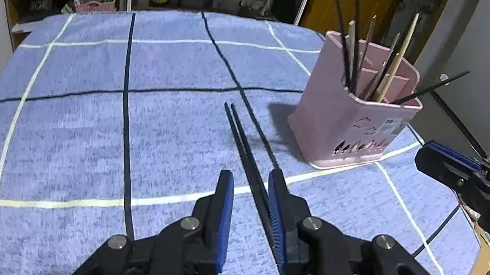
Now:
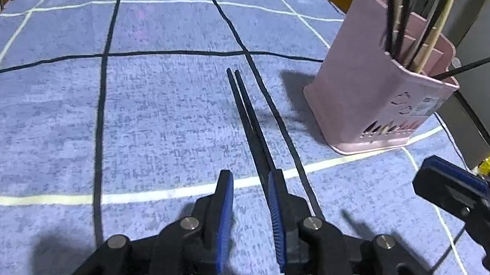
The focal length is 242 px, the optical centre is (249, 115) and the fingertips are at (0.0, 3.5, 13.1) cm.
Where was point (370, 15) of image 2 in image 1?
[334, 58]
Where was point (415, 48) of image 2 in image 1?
[378, 78]
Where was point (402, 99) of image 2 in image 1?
[363, 122]
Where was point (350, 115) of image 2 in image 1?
[324, 136]
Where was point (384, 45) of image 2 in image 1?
[344, 81]
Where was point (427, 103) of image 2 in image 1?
[390, 124]
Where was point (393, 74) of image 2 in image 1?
[351, 104]
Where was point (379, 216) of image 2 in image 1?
[349, 217]
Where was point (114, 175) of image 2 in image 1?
[140, 185]
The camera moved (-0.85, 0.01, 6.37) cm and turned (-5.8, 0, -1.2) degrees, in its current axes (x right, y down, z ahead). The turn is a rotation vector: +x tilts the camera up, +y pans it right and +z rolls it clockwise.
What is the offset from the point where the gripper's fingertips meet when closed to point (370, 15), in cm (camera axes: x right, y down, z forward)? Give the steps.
In image 1: (334, 58)
Lens distortion: too large to triangulate
Estimated depth ≈ 17.4 cm
Right of the camera ≈ 10.3 cm
Down from the camera ≈ -8.5 cm
Offset = (right, down, depth) − fingertips = (10.3, -8.5, 17.4) − (0.0, 3.5, 13.1) = (10.3, -12.0, 4.3) cm
Would the fingertips close on that exact spot? no
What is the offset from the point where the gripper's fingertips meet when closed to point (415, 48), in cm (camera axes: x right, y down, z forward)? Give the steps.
In image 1: (378, 78)
Lens distortion: too large to triangulate
Estimated depth ≈ 19.4 cm
Right of the camera ≈ 16.8 cm
Down from the camera ≈ -6.8 cm
Offset = (right, down, depth) − fingertips = (16.8, -6.8, 19.4) − (0.0, 3.5, 13.1) = (16.8, -10.3, 6.3) cm
Would the fingertips close on that exact spot? no
